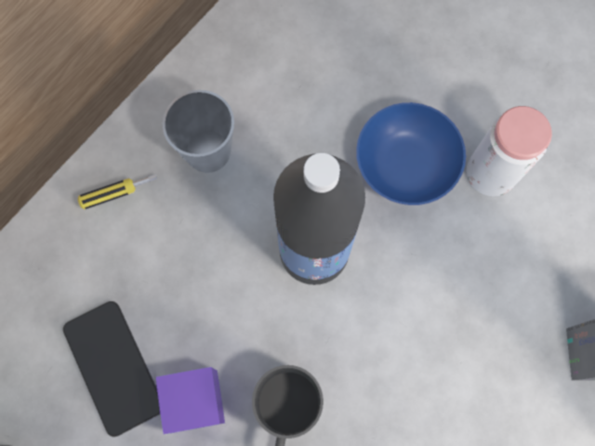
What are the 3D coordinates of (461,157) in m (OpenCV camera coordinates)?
(0.206, -0.082, 0.905)

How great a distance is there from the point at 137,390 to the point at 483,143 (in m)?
0.504

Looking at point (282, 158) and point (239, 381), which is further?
point (282, 158)

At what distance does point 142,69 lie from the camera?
1.134m

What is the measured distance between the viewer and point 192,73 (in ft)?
3.201

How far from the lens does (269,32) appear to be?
0.992 meters

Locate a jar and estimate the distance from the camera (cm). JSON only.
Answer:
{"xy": [509, 150], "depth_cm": 79.2}

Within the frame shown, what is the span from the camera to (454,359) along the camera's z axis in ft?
2.877

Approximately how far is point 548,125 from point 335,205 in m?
0.302

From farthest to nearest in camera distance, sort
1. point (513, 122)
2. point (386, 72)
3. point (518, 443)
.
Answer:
1. point (386, 72)
2. point (518, 443)
3. point (513, 122)

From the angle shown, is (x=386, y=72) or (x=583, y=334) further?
(x=386, y=72)

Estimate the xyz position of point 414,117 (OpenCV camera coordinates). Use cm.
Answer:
(15.1, -13.7, 93.4)

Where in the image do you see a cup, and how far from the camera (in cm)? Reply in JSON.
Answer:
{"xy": [200, 129], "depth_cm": 94.3}

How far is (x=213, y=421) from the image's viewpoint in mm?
798

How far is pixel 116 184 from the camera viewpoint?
3.001 feet

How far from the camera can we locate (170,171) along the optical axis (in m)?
0.940

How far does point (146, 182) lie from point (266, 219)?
16.1cm

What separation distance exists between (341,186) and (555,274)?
1.308 ft

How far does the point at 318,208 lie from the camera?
643 mm
